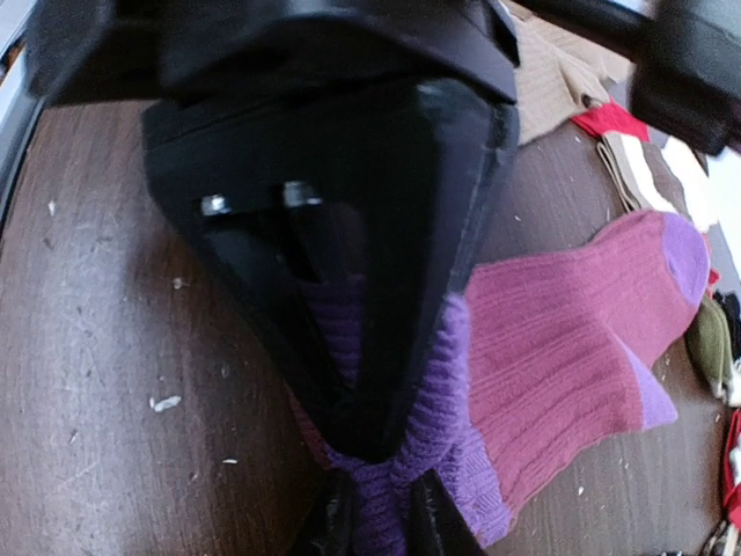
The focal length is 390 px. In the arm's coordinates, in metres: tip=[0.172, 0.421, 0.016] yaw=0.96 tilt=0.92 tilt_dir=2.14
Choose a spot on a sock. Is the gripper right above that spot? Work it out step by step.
Sock: pixel (549, 377)
Spot straight below the gripper: (382, 487)
Offset right in the image ≈ 0.065 m
Offset up in the image ≈ 0.031 m
Image right, in the arm's axes = (cos(yaw), sin(yaw)) = (cos(0.96), sin(0.96)) = (0.574, 0.819)
Image up, in the arm's axes = (-sin(yaw), cos(yaw)) = (-0.819, 0.574)
Move = offset right × image right + offset up × image up = 0.065 × (0.574, 0.819) + 0.031 × (-0.819, 0.574) = (0.012, 0.071) m
New position = tip + move = (0.172, 0.421) + (0.012, 0.071) = (0.184, 0.492) m
Distance to move = √(0.012² + 0.071²) = 0.072 m
Lined up (within 0.02 m)? 0.072 ≥ 0.02, so no
